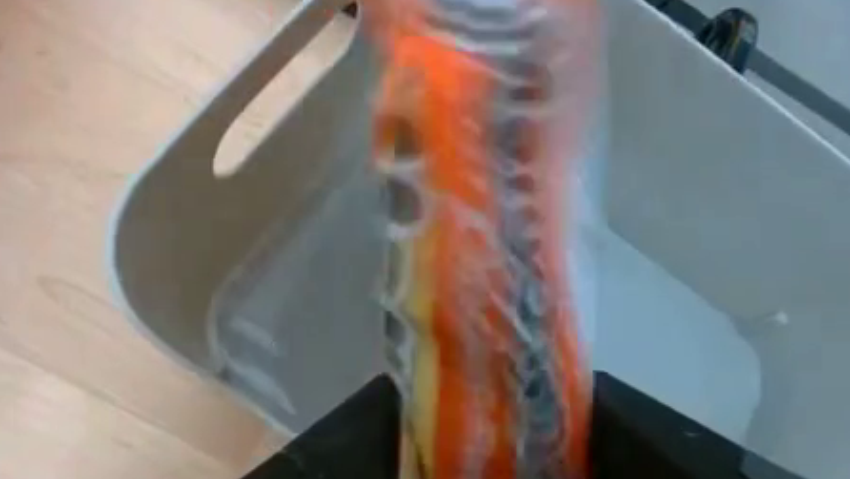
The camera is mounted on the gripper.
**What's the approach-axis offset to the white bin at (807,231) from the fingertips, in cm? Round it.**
Around 7 cm.

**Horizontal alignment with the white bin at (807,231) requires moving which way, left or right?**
Right.

